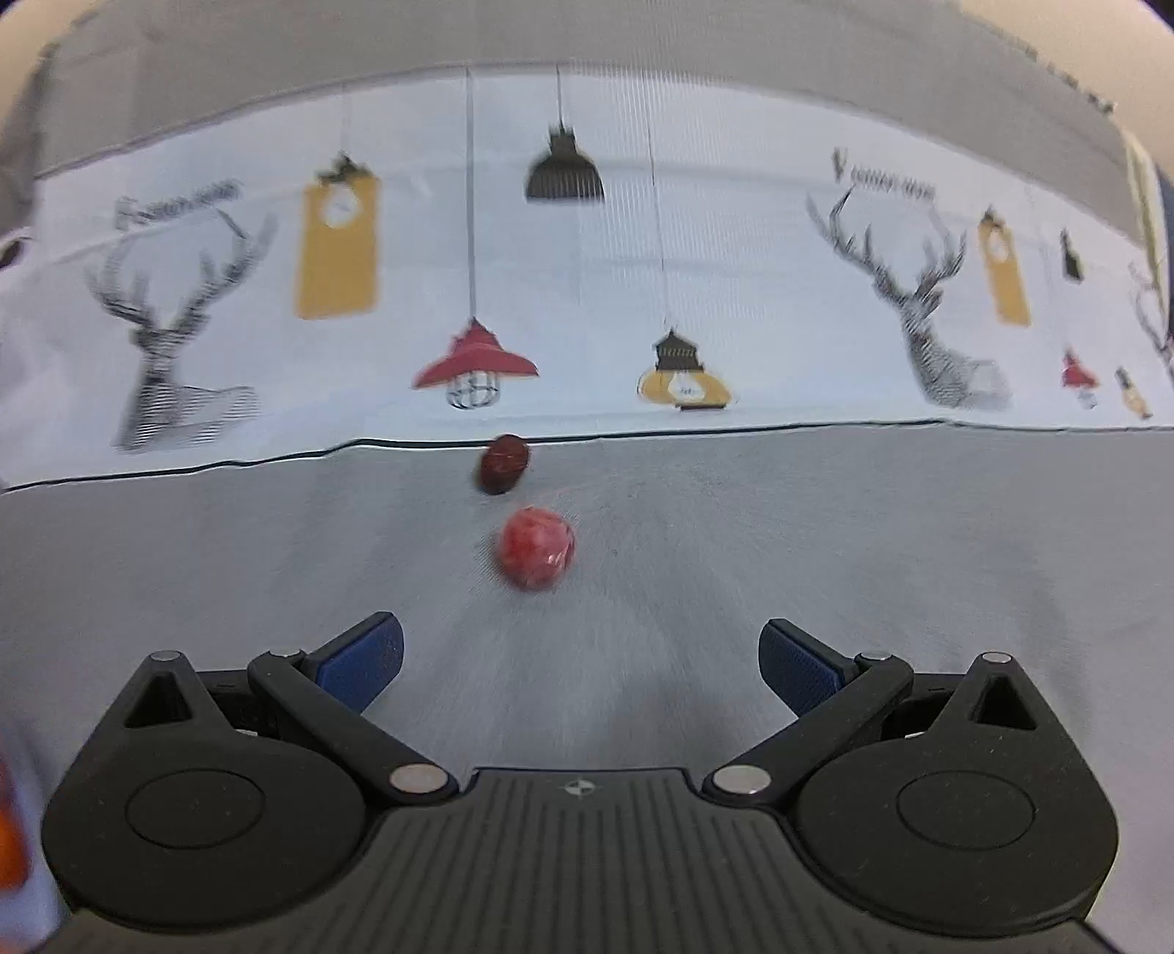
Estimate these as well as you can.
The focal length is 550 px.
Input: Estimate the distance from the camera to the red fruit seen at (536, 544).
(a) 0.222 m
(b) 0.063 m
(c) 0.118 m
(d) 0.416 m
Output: a
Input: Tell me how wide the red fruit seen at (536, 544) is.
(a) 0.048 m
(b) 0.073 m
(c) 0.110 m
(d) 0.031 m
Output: d
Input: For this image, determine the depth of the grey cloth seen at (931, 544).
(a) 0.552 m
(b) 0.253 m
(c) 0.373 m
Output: b
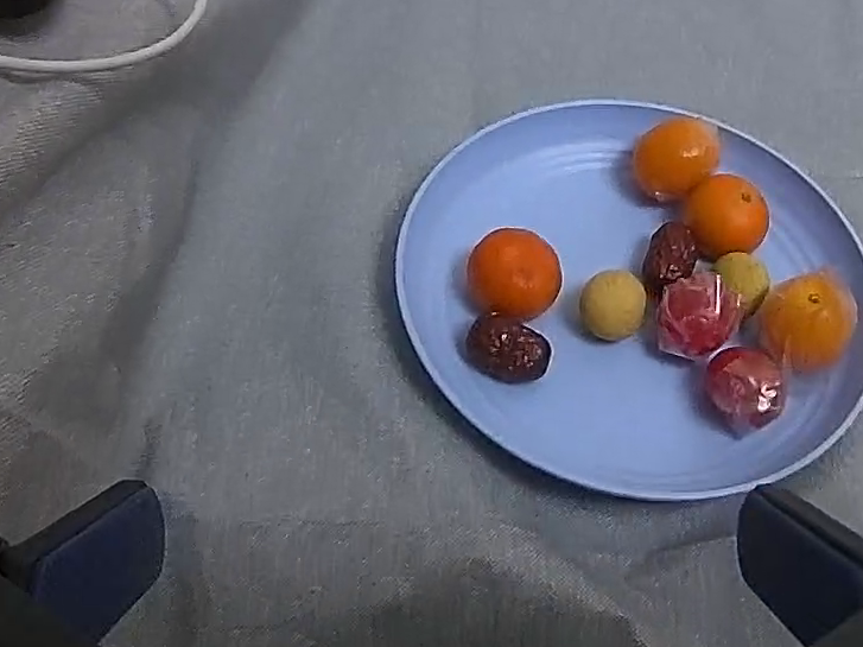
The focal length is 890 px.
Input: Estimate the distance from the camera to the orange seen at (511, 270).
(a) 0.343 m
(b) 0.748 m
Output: a
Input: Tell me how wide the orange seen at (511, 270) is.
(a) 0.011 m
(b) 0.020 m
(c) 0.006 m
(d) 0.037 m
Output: d
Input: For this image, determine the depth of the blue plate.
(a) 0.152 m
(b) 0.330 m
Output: b
